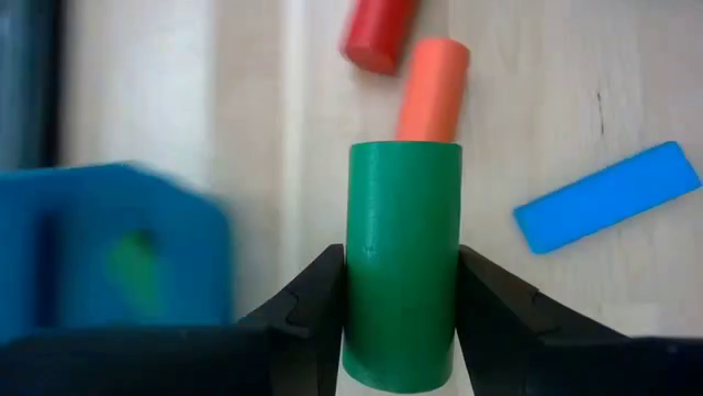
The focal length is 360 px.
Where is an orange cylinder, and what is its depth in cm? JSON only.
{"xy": [432, 94], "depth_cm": 16.6}
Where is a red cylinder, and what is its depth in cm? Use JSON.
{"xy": [378, 32], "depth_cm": 17.3}
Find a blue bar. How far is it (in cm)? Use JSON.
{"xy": [609, 197], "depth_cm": 16.0}
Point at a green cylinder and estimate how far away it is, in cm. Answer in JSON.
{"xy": [401, 264], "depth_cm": 8.2}
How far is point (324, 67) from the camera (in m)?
0.20
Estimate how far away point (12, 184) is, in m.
0.16
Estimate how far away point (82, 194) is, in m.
0.19
